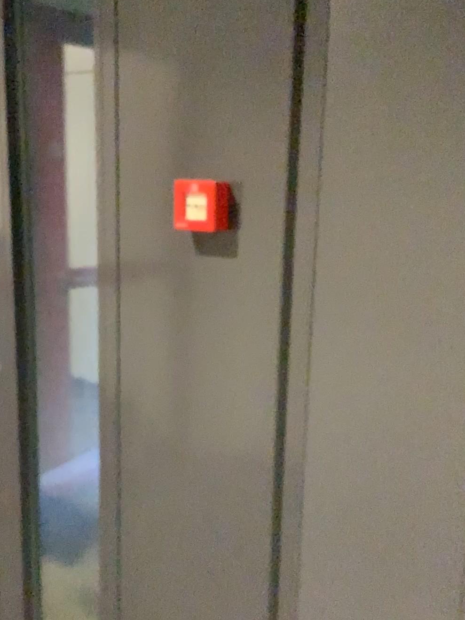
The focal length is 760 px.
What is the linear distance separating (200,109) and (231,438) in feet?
1.96

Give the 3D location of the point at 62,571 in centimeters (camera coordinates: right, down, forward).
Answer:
(-45, 69, 196)

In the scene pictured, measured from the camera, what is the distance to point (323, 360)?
132 centimetres

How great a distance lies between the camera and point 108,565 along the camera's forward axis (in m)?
1.67

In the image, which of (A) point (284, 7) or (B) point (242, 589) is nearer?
(A) point (284, 7)

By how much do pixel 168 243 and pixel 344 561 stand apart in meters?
0.66

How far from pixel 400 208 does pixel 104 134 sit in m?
0.61

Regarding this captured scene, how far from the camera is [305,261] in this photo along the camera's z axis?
4.29 feet

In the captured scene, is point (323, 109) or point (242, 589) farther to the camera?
point (242, 589)

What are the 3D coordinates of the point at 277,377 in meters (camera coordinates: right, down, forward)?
(0.08, 0.12, 1.35)

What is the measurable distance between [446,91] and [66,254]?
8.12 ft

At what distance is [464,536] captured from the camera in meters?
1.22

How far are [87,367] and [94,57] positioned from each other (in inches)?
86.5

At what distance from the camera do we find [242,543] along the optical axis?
1.44 meters

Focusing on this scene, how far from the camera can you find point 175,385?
1.48 meters

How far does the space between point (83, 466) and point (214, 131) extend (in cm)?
242

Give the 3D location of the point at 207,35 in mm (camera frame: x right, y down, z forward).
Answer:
(-44, -471, 1330)

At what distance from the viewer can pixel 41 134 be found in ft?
10.5

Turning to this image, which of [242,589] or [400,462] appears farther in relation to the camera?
[242,589]

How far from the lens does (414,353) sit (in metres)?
1.23

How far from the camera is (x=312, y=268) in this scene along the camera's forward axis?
4.29ft
